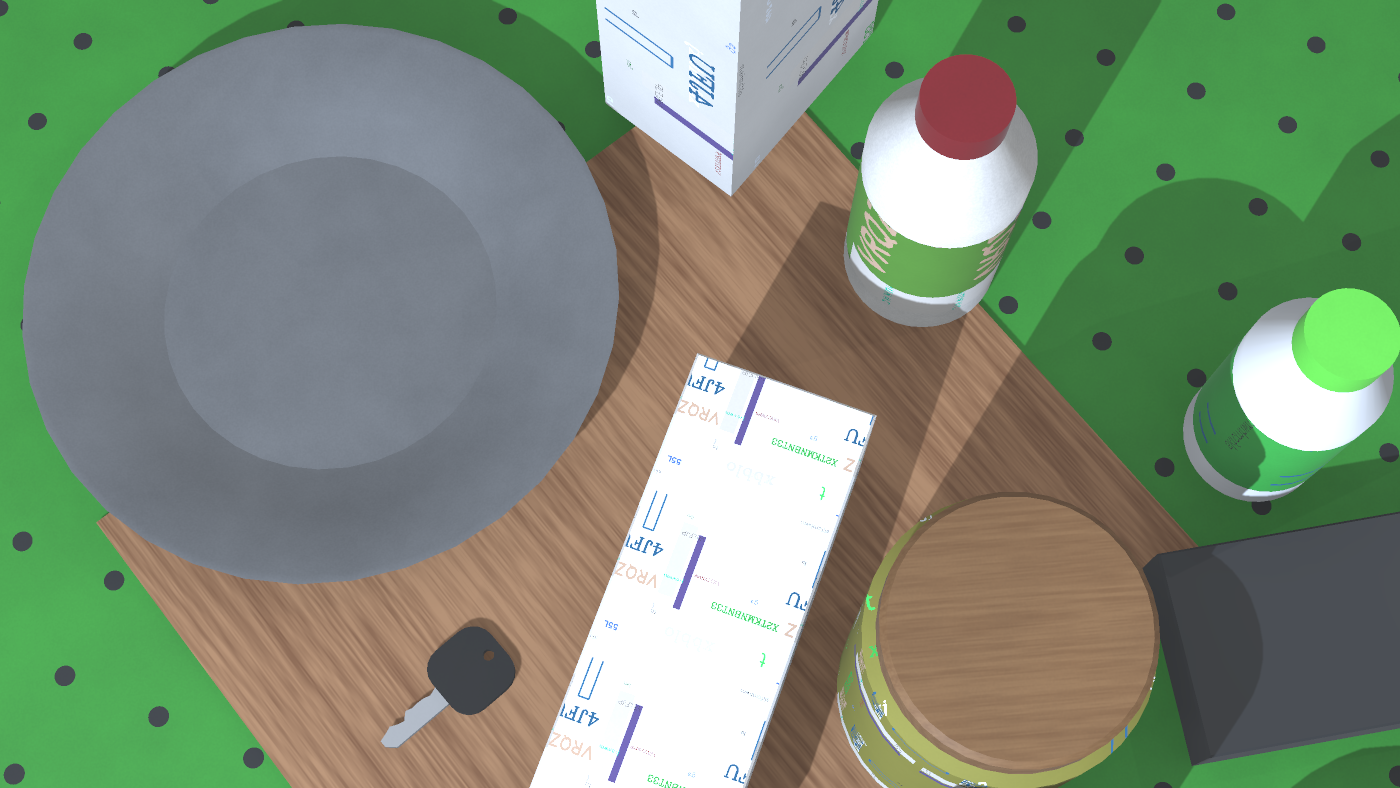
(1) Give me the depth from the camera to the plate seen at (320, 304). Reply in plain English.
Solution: Somewhere near 71.8 cm.
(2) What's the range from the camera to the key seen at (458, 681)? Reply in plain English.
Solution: It's 67.8 cm away.
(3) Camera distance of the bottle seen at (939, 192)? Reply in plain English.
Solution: It's about 62.2 cm away.
